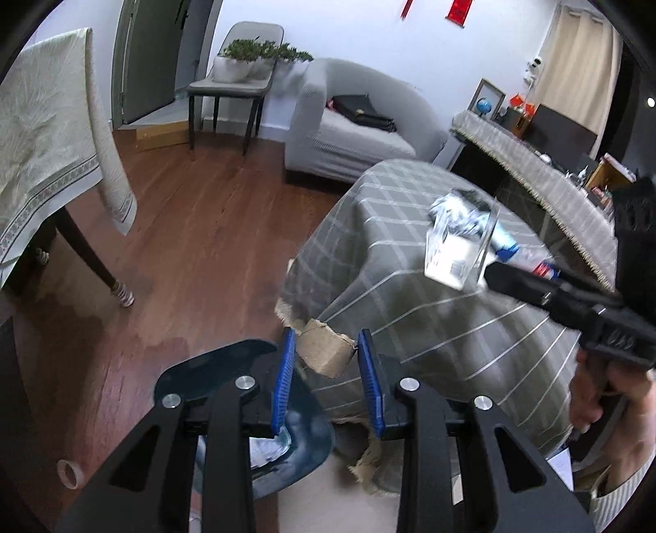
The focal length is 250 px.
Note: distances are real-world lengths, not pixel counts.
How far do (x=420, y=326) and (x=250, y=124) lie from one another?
49.78 inches

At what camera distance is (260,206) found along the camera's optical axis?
40.66 inches

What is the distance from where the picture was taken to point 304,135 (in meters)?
0.97

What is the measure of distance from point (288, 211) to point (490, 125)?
1.30 m

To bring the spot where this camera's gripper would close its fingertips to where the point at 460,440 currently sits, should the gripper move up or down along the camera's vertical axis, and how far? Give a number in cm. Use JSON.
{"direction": "down", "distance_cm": 2.2}

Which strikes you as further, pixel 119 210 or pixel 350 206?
pixel 119 210

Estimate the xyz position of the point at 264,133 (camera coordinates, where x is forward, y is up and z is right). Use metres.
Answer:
(1.496, 0.939, -0.419)

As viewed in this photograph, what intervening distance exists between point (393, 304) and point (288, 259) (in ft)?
2.37

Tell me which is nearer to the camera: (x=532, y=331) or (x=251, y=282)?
(x=532, y=331)

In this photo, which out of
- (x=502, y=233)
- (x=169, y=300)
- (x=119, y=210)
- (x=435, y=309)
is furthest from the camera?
(x=169, y=300)

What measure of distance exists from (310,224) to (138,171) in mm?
992

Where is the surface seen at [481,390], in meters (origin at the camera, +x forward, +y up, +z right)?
(0.144, -0.086, 0.113)

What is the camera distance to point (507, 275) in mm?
110

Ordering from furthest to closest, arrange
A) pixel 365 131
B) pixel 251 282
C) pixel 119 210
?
pixel 365 131
pixel 251 282
pixel 119 210

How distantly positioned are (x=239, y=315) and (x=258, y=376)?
65.7 cm

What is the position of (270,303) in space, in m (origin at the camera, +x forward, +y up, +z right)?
(0.751, -0.097, -0.170)

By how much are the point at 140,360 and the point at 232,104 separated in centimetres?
158.9

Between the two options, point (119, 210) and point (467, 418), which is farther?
point (119, 210)

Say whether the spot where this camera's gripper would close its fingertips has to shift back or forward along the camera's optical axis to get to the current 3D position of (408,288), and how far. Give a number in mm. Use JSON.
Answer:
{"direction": "forward", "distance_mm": 57}

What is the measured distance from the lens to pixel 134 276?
65.0 cm

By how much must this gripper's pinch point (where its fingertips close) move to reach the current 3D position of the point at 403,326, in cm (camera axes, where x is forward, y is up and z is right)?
(5.3, -0.7, 5.9)

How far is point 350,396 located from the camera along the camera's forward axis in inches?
9.94

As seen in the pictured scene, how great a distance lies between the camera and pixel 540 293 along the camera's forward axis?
0.09m

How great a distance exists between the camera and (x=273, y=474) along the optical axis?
41.1 centimetres

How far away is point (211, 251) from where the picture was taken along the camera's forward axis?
811 millimetres

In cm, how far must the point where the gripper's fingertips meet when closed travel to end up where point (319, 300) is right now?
22.1

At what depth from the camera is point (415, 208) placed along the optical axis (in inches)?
11.07
